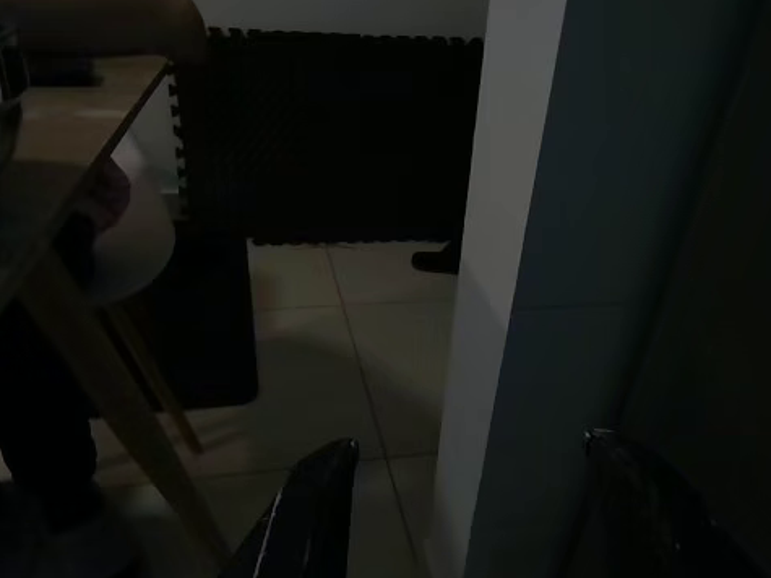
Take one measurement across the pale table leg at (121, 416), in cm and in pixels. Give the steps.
Real span ≈ 4.4 cm
Edges: (108, 426), (146, 400)
Apparent span = √((146 - 108)² + (426 - 400)²) = 46 px
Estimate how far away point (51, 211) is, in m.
0.316
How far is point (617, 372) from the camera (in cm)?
61.4
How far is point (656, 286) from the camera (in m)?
0.563
